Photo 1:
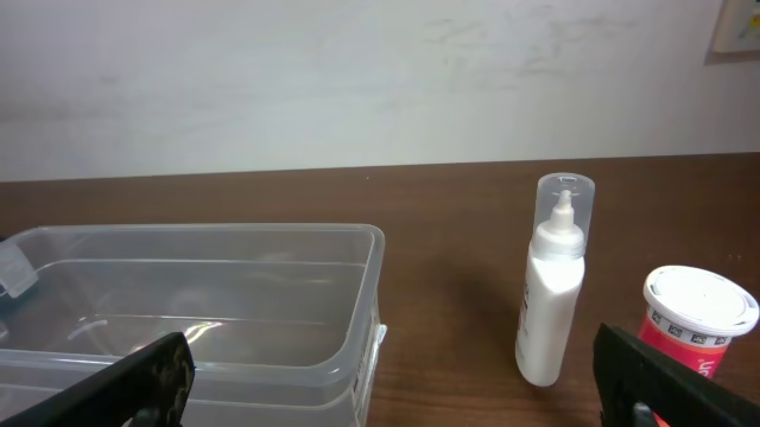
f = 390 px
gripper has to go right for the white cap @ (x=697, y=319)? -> yep
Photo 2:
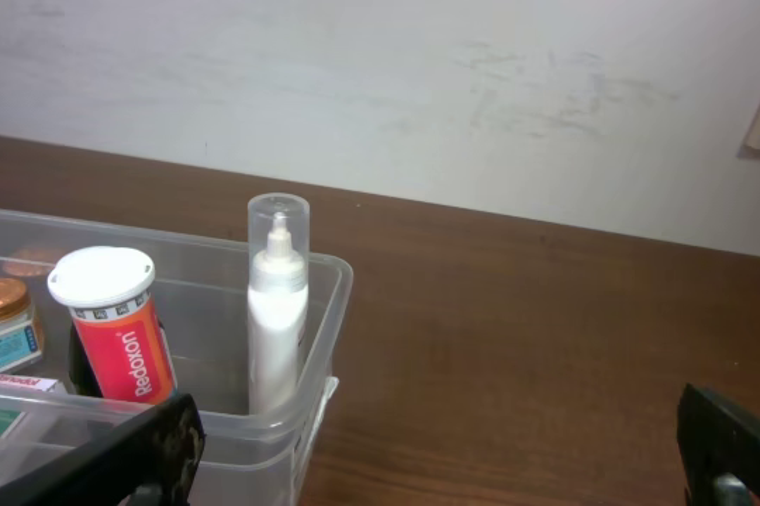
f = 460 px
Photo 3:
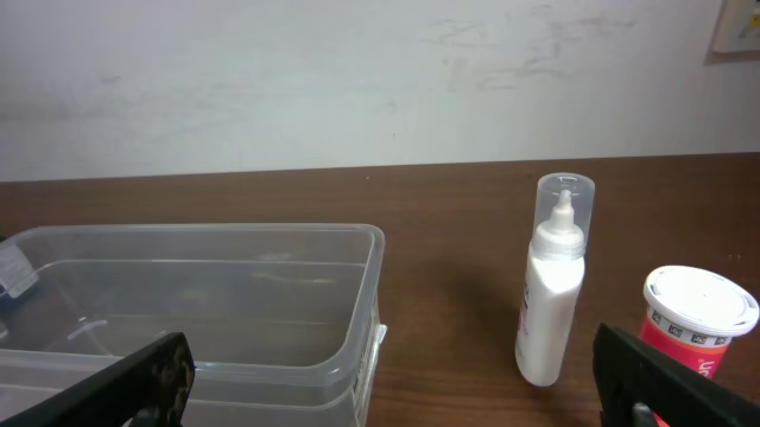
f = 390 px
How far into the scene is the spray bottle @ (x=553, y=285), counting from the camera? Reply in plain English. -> It's 22.0 cm away.
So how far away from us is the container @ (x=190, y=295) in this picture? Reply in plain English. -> Estimated at 33.5 cm.
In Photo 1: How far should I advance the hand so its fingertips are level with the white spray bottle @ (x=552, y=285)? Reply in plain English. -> Something like 11.2 cm.
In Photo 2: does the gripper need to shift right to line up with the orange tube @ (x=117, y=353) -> nope
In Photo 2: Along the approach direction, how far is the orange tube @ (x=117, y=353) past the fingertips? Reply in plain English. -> 7.7 cm or so.
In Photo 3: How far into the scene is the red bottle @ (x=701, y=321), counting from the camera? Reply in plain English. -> I'd estimate 17.3 cm.
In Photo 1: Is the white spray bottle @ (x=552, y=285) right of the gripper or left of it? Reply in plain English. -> The white spray bottle @ (x=552, y=285)? right.
